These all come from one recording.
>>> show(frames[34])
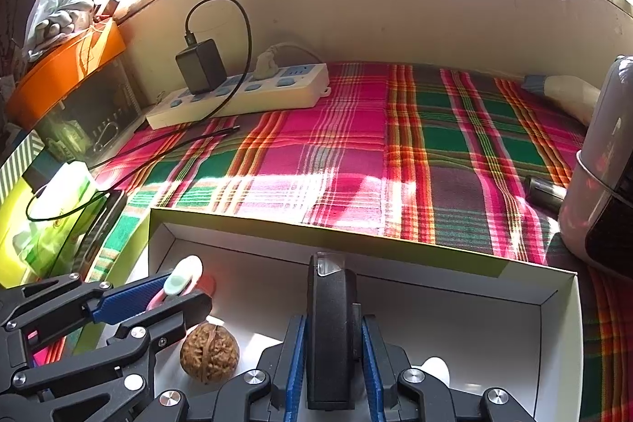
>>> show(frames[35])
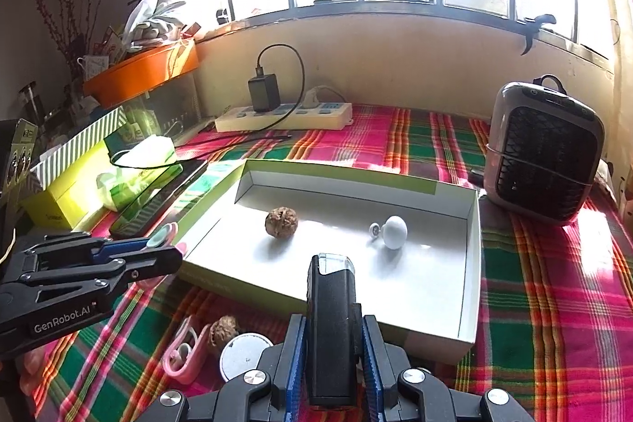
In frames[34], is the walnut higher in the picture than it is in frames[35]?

no

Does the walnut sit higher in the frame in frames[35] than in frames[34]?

yes

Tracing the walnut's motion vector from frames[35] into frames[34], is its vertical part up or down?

down

